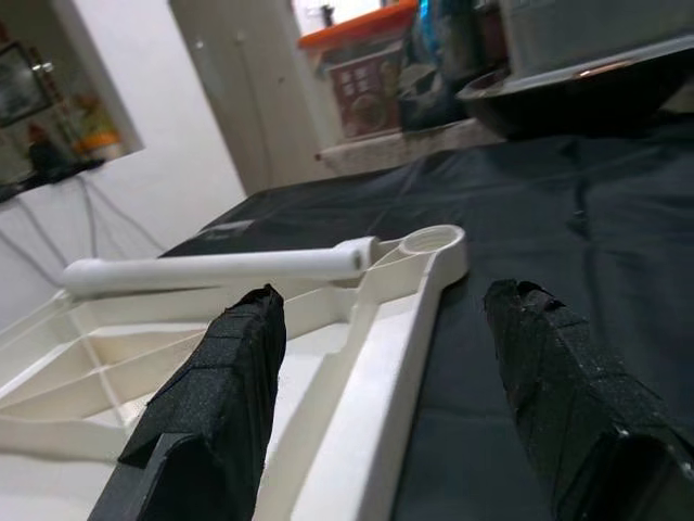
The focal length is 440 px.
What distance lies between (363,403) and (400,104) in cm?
86.8

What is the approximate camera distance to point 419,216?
20.03 inches

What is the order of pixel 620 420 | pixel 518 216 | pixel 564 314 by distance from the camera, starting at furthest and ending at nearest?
pixel 518 216 → pixel 564 314 → pixel 620 420

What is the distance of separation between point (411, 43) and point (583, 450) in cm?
99.6

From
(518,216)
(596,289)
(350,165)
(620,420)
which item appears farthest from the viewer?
(350,165)

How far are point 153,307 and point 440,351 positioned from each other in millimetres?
303

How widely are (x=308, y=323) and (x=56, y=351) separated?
31.6 cm

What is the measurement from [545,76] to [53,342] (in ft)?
2.235

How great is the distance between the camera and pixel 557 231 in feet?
1.216

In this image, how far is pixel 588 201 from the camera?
0.404m

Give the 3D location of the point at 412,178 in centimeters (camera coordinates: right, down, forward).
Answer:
(10.0, -11.1, 65.3)

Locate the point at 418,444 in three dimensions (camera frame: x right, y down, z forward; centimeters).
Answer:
(3.5, 9.3, 21.3)

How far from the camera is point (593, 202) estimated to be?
398 mm

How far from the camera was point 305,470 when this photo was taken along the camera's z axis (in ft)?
0.660

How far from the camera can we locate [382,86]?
3.315 feet

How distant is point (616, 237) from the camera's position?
13.10 inches

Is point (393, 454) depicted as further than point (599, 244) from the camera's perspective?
No

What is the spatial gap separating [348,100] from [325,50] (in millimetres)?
125

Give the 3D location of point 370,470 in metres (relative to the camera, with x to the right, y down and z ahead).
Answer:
(0.011, 0.096, 0.192)

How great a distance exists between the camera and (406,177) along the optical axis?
67.1 centimetres

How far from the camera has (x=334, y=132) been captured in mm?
1139

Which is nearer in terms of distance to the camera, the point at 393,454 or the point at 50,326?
the point at 393,454

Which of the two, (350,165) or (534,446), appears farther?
(350,165)
